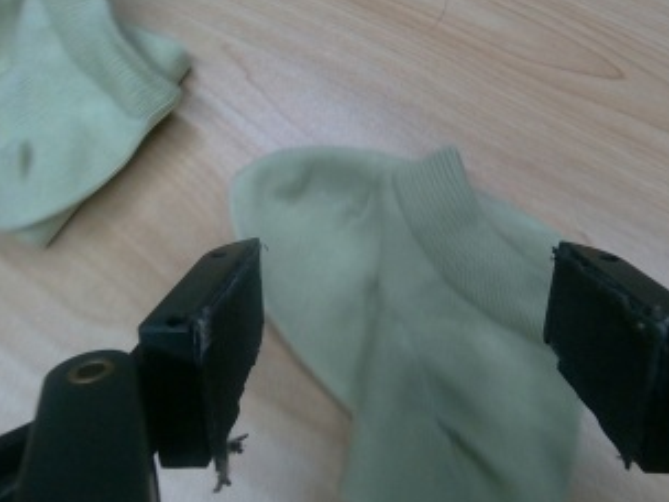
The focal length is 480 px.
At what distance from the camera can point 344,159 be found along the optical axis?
0.144 m

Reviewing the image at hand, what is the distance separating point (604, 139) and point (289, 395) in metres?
0.127

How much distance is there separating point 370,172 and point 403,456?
0.256ft

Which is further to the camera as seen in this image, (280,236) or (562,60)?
(562,60)

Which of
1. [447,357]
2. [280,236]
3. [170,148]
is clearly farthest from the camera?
[170,148]

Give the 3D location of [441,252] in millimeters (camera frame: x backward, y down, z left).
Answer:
(-129, 0, -29)

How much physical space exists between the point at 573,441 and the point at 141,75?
0.155m

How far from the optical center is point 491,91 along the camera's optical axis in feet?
0.522

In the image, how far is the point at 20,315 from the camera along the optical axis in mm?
145

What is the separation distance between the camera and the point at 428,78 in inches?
6.39

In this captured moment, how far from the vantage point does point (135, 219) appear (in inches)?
6.01

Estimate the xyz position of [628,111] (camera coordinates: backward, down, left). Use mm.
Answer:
(-154, -47, -98)

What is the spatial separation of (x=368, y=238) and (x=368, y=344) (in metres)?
0.030

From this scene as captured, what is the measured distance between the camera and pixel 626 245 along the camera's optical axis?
13.9 cm

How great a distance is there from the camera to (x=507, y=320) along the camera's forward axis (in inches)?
4.76

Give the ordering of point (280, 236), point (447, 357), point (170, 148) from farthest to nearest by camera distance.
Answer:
point (170, 148) > point (280, 236) > point (447, 357)

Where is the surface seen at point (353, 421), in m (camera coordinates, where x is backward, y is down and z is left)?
(-0.126, 0.045, -0.005)

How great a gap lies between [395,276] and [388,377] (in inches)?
1.07

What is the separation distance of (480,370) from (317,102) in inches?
3.97

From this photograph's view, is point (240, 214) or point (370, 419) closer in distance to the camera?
point (370, 419)

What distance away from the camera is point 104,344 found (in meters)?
0.141

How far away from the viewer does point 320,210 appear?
0.142 meters

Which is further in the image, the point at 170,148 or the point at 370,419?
the point at 170,148
